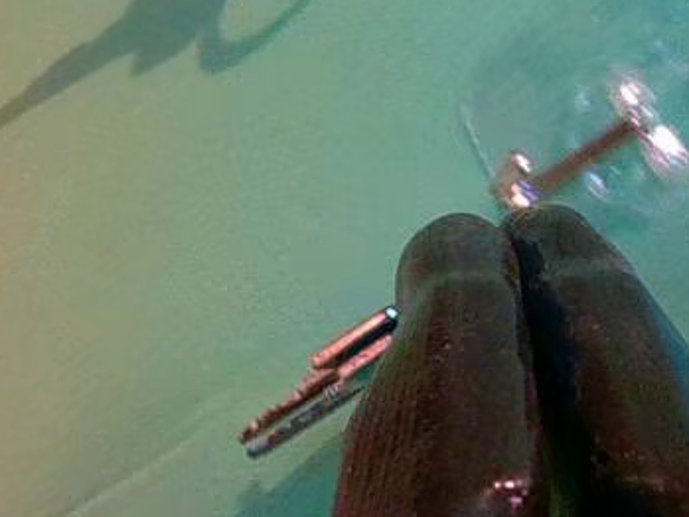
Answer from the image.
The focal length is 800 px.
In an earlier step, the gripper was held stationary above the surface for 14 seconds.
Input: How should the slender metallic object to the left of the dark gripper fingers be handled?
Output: It should be grasped gently across its narrow body and lifted slowly so that it does not slip.
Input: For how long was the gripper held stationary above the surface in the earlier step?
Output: 14 seconds
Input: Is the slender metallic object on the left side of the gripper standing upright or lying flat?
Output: Lying flat
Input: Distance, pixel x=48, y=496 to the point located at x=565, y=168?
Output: 16.3 cm
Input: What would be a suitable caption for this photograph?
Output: Dark gripper fingers above a greenish surface
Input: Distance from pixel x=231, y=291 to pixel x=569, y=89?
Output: 8.5 cm
